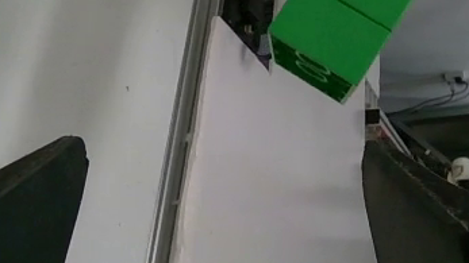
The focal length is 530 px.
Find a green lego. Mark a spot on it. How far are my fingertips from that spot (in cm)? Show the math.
Where the fingertips would meet: pixel (220, 151), depth ≈ 14.9 cm
Green lego: pixel (326, 42), depth ≈ 15.8 cm
Forward = object depth - fingertip depth = 15.8 - 14.9 = 0.9 cm
Right of the fingertips ≈ 3.1 cm
Down from the fingertips ≈ -3.1 cm
Straight-line distance = √(forward² + right² + down²) = √(0.9² + 3.1² + (-3.1)²) = 4.5 cm
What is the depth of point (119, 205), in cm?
39.8
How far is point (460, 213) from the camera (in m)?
0.09
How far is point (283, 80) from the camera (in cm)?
68.4
